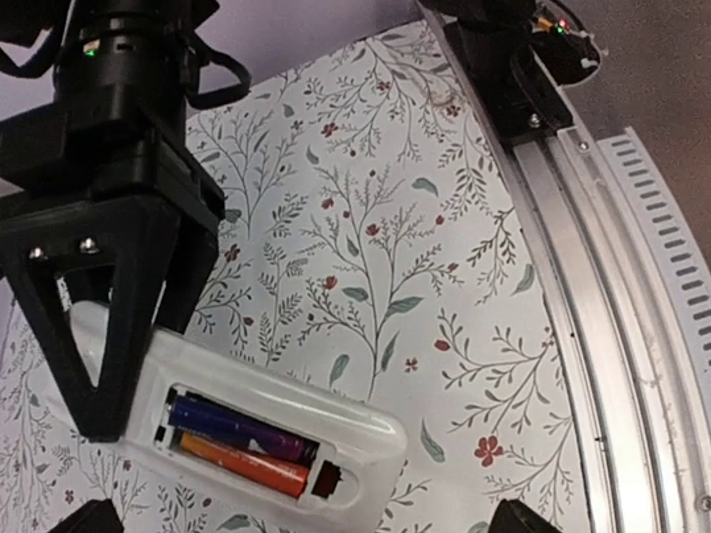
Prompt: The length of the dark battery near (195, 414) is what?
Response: About 4.7 centimeters, I think.

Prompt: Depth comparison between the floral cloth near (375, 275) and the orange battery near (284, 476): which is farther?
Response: It would be the floral cloth.

